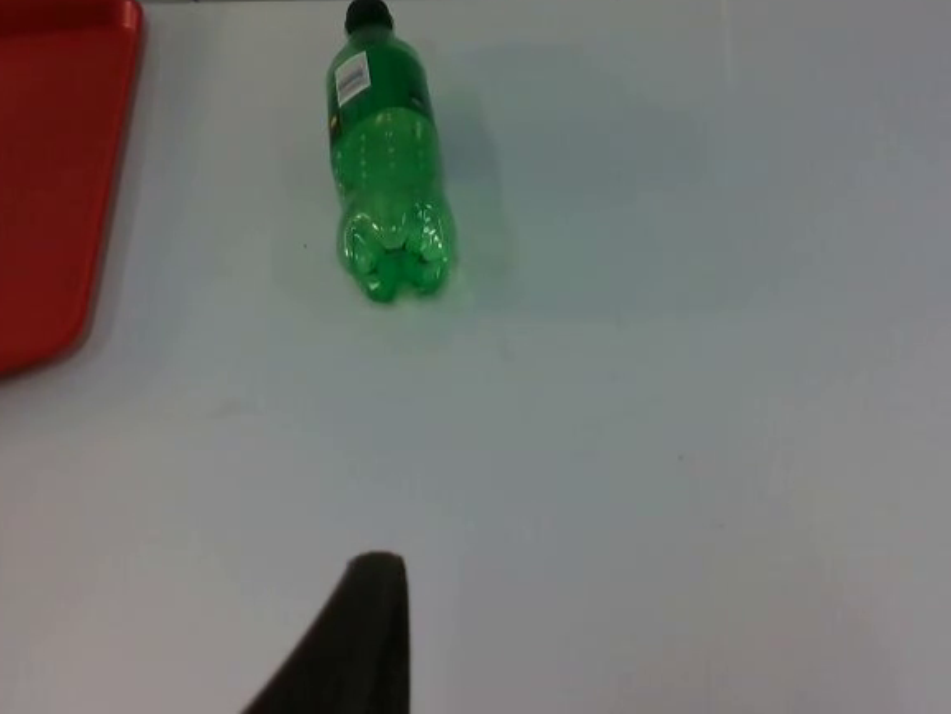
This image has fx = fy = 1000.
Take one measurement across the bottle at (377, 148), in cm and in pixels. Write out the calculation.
True span ≈ 5.9 cm
Endpoints: (332, 152), (437, 144)
Span in pixels = √((437 − 332)² + (152 − 144)²) = 105 px
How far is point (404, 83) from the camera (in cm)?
56.9
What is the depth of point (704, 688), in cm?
38.9
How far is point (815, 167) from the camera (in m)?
0.578
